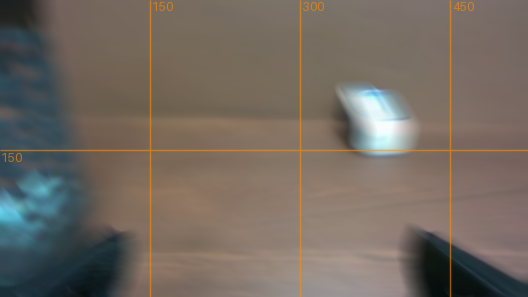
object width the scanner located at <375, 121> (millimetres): 118
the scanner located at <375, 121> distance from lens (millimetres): 495
